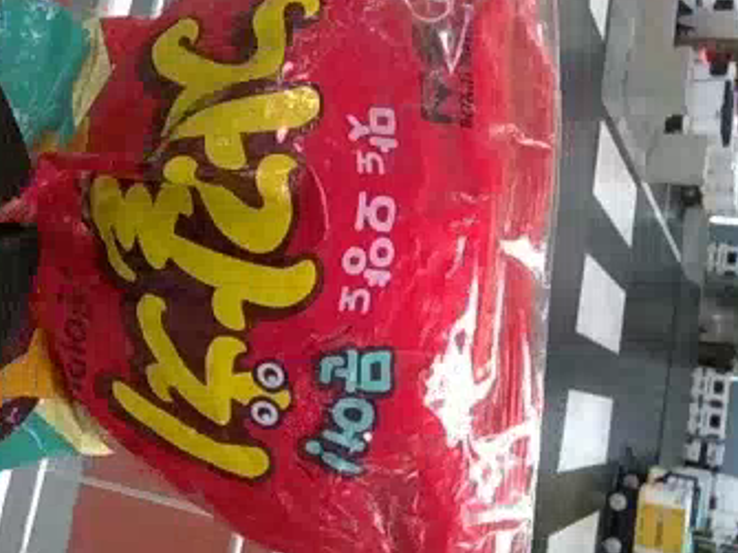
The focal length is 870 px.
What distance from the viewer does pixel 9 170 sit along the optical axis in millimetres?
148

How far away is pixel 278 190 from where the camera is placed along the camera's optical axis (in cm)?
13.2

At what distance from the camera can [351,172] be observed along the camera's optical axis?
0.132m

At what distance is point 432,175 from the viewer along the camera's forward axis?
0.440ft

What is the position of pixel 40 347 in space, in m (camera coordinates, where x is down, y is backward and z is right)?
(0.013, -0.154, -0.059)

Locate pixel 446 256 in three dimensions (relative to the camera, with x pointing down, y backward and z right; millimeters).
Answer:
(-3, -135, 12)

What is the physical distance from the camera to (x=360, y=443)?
139 mm

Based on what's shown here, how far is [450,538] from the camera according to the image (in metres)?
0.141

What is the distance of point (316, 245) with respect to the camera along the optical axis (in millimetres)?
132

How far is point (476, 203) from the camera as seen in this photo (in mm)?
137

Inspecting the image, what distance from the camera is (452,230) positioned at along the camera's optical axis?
0.443ft
